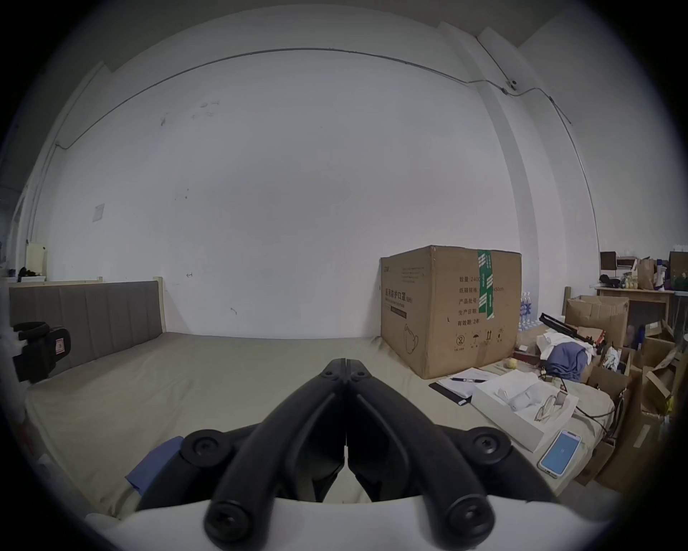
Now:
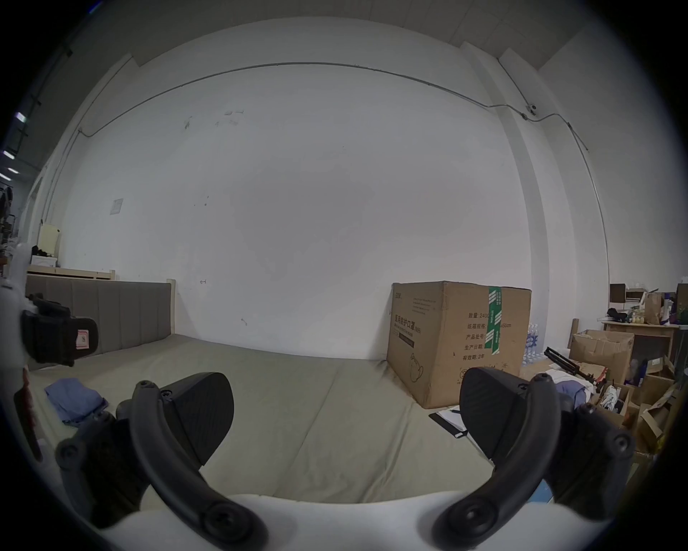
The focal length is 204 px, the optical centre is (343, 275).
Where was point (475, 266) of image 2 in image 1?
[462, 237]
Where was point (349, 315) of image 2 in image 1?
[339, 294]
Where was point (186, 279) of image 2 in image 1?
[173, 275]
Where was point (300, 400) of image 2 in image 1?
[295, 381]
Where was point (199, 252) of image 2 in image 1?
[183, 246]
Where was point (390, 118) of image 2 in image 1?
[366, 97]
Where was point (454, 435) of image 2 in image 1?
[457, 402]
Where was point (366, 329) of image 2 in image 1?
[357, 306]
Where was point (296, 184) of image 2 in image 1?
[276, 168]
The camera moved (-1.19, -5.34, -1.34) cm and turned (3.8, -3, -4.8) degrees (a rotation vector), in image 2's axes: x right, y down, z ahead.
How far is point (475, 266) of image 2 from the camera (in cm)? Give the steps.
In image 1: (462, 237)
Lens distortion: too large to triangulate
Depth by eye ≈ 133.1 cm
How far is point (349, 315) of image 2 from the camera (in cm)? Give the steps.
In image 1: (339, 294)
Lens distortion: small
Corrected for the turn = (339, 294) rotated by (-3.8, 3, 4.8) degrees = (348, 308)
Shift in y = 308 - 315 = -7 px, too small to triangulate
Depth by eye ≈ 124.1 cm
